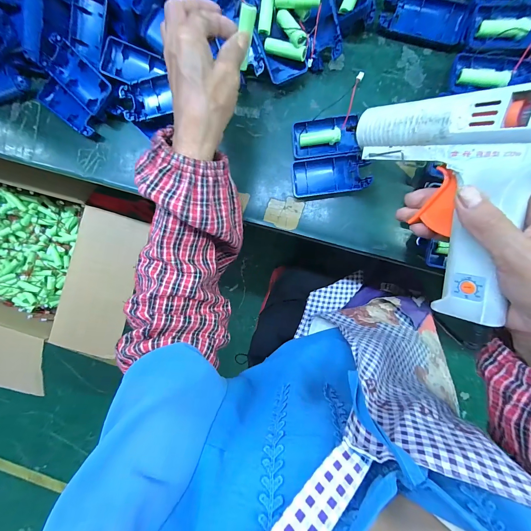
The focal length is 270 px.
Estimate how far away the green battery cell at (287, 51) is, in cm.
30.0
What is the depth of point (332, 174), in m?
0.318
